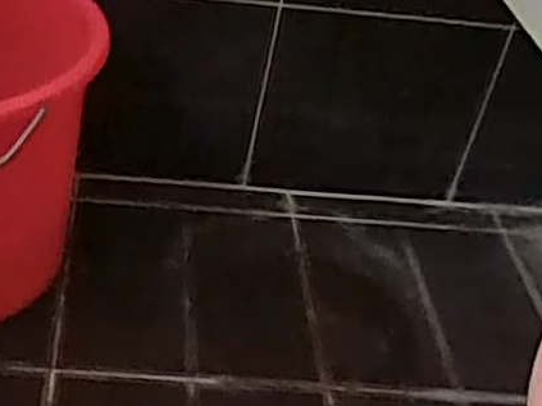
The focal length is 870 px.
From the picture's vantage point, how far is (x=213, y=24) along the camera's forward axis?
1.10m

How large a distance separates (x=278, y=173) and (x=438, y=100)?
0.26 meters

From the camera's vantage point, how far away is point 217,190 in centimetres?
126.9

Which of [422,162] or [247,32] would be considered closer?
[247,32]

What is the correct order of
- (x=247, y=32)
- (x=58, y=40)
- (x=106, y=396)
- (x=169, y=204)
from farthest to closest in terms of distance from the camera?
(x=169, y=204), (x=247, y=32), (x=58, y=40), (x=106, y=396)

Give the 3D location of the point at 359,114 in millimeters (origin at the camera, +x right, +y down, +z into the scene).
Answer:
(124, -126, 1247)

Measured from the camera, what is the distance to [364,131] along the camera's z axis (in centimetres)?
126.9

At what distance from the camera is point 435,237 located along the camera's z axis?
1.26 metres

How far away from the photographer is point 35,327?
996mm

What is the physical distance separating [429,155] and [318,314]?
0.34 meters

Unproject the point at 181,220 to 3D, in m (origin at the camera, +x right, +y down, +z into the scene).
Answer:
(-0.127, 0.025, 1.221)

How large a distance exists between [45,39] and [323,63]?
0.37 metres

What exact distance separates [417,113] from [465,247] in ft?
0.65

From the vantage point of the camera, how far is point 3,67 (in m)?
1.05

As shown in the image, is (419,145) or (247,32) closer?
(247,32)

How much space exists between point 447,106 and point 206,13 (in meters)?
0.38

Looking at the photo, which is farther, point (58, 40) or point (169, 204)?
point (169, 204)

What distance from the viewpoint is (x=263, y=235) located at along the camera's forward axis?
4.037ft

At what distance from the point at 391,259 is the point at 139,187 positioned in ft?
1.20

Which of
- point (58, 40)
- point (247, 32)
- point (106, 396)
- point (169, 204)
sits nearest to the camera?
point (106, 396)

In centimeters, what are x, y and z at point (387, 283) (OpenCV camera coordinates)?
(15.1, 10.5, 116.6)

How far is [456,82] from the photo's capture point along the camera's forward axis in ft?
3.93

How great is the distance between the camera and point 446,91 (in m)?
1.22
